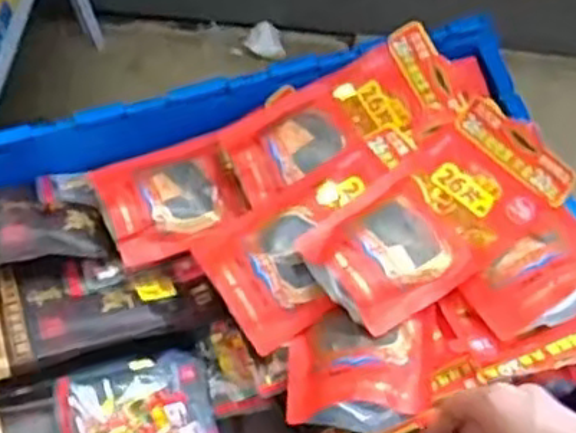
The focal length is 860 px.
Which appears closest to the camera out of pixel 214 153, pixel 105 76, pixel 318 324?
pixel 318 324

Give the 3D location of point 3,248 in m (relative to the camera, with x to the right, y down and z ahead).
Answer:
(-0.251, 0.028, 0.765)

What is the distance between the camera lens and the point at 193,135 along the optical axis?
2.721 feet

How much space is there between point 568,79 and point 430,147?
0.761 meters

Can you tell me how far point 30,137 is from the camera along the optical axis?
0.806 m

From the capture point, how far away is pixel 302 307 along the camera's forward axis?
71.6 centimetres

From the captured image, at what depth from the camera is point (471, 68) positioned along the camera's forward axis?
32.62 inches

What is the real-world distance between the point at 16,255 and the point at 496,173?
42.5 cm

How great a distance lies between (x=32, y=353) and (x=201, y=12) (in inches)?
30.31

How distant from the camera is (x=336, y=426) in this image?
659mm

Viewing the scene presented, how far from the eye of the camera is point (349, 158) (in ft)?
2.557

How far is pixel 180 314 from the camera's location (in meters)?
0.762

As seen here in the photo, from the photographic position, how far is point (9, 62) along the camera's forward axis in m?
1.053

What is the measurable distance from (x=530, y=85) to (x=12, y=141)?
3.127 ft

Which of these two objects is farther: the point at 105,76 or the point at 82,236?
the point at 105,76

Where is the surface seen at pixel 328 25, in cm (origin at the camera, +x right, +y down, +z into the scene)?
(6.4, -30.4, 136.5)

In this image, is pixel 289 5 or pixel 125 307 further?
pixel 289 5

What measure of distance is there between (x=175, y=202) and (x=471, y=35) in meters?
0.327

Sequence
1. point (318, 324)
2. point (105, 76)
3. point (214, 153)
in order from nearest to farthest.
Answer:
point (318, 324), point (214, 153), point (105, 76)

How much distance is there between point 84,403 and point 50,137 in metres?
0.264

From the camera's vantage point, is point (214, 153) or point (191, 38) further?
point (191, 38)

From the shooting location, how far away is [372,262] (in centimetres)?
68.1

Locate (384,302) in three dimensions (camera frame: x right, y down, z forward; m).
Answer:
(0.075, 0.067, 0.672)
